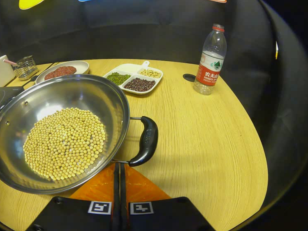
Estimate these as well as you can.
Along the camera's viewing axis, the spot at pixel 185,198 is 7.4 centimetres out.
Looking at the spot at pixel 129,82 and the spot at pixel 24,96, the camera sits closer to the spot at pixel 24,96.
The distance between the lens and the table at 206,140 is 24.7 centimetres.
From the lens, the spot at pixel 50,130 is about 19.6 centimetres away.
